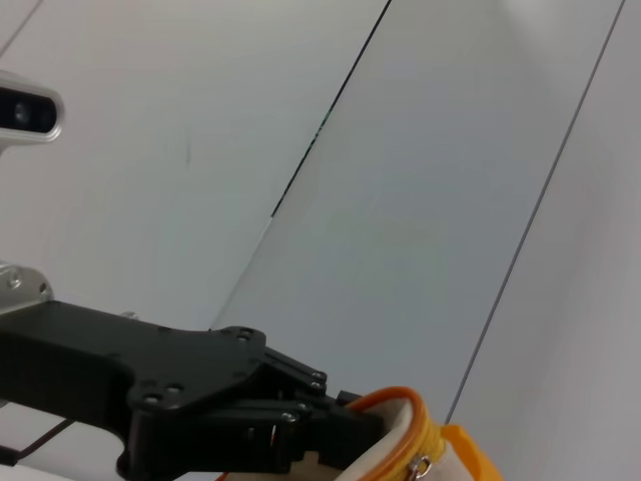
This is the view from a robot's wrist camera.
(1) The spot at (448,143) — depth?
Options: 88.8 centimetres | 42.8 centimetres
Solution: 88.8 centimetres
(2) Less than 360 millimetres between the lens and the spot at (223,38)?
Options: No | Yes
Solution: No
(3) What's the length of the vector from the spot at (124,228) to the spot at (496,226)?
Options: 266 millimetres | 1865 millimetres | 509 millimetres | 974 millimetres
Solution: 509 millimetres
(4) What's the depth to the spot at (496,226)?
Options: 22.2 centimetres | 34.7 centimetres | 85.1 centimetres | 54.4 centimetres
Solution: 85.1 centimetres
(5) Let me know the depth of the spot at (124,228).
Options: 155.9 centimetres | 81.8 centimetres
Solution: 81.8 centimetres
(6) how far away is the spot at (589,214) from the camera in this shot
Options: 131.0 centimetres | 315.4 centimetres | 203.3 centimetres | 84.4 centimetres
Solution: 84.4 centimetres
